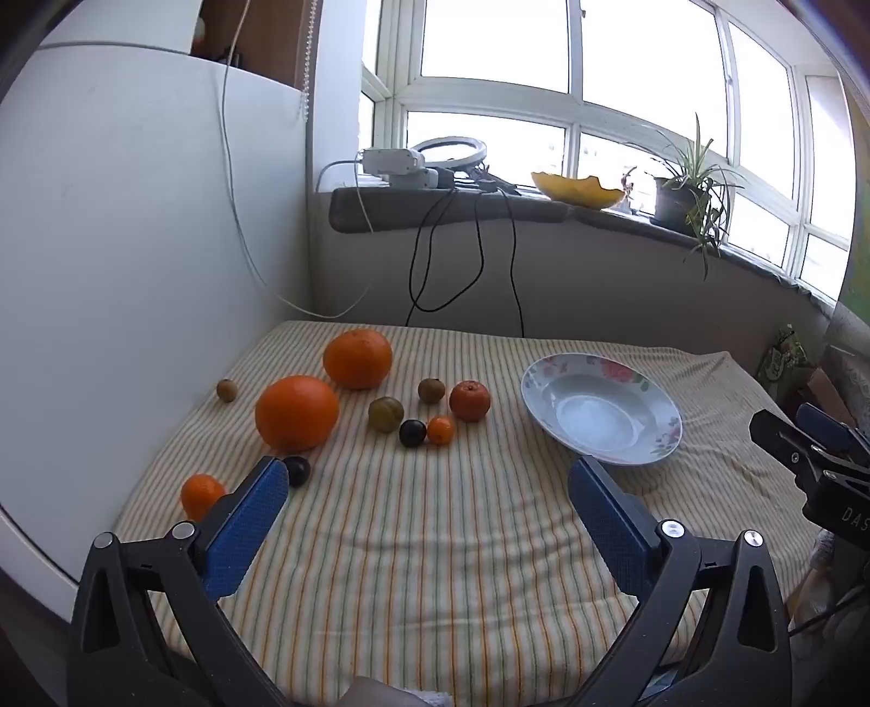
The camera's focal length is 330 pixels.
the greenish plum at (385, 414) real width ... 3.3cm
straight-line distance the small brown fruit at (227, 390) to the dark plum at (412, 432) ... 21.3cm
closer one (the small orange fruit at (440, 429), the small tangerine) ... the small tangerine
